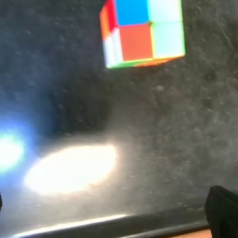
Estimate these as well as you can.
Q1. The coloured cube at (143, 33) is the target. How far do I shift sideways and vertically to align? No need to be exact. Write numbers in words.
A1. Right: twenty-seven millimetres and up: fifty-six millimetres.

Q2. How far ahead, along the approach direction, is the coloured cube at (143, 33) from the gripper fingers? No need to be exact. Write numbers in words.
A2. Ninety-two millimetres.

